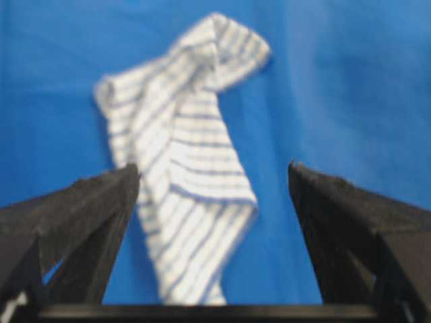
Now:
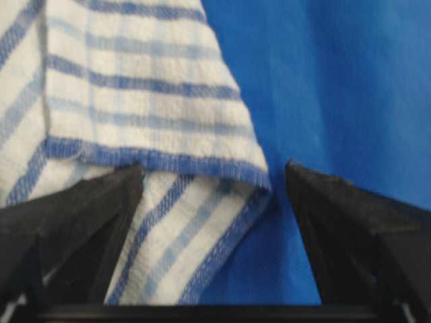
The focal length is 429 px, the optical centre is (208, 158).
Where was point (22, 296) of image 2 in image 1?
on the gripper
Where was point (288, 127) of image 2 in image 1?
[263, 199]
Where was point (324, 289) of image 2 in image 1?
on the gripper
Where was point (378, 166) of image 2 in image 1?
hidden
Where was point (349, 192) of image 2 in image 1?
on the gripper
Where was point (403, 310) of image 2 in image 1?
on the gripper
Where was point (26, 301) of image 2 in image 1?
on the gripper
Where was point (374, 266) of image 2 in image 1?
on the gripper
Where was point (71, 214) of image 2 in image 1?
on the gripper
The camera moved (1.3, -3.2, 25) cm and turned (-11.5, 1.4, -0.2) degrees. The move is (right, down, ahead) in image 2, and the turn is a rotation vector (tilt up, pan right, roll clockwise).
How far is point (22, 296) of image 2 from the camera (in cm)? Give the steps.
Same point in image 1: it moves with the camera, so can't triangulate
Estimated depth ~ 8.7 cm
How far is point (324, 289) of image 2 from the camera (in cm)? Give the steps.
Same point in image 1: it moves with the camera, so can't triangulate
Estimated depth ~ 12.5 cm
